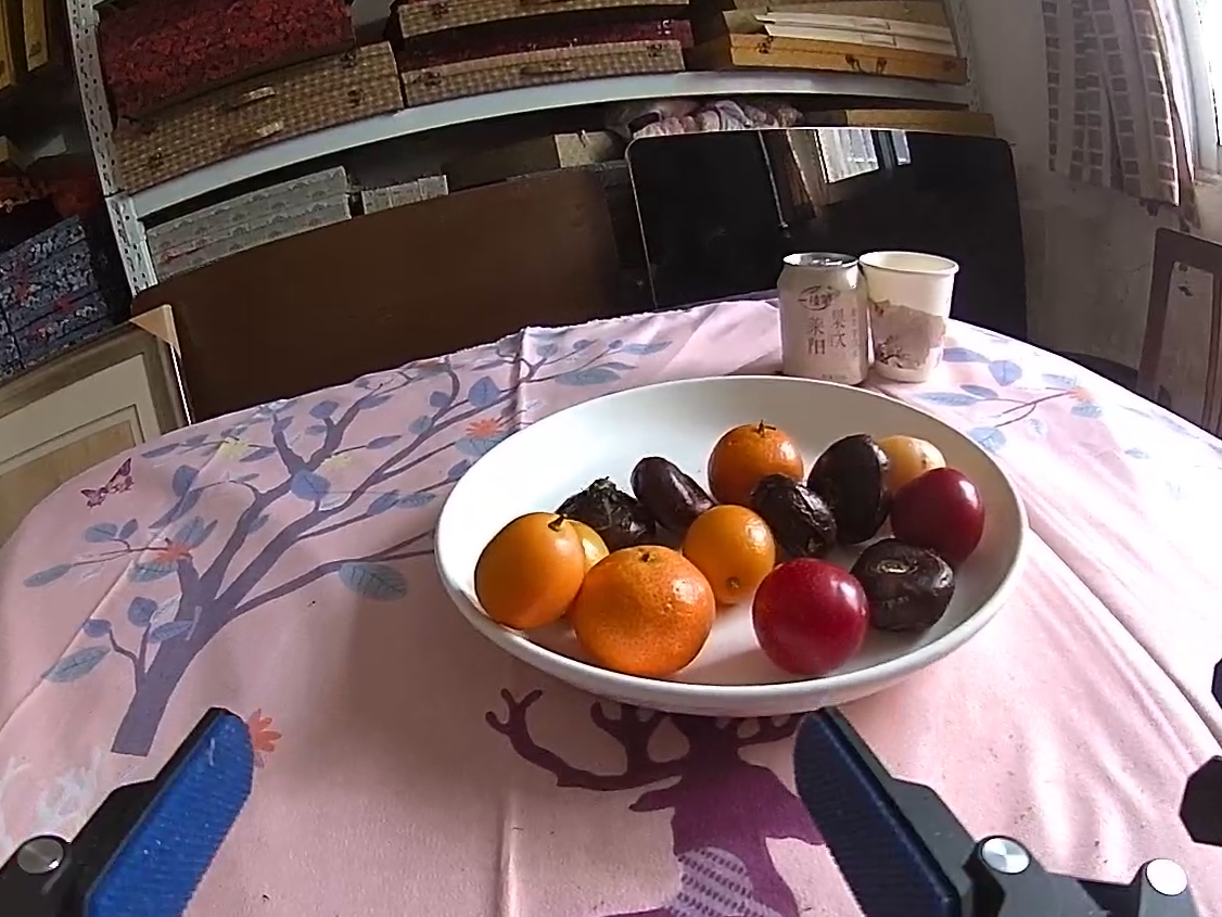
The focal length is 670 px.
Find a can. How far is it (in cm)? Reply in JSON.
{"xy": [823, 314], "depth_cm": 39.8}
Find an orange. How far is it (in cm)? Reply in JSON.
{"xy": [641, 612], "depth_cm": 20.2}
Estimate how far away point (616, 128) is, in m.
1.181
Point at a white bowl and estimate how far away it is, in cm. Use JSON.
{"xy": [533, 470], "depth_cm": 34.6}
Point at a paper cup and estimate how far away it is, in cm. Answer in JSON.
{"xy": [907, 289], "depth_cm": 37.3}
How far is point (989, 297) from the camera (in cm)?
117.0
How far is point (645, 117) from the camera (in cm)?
113.6
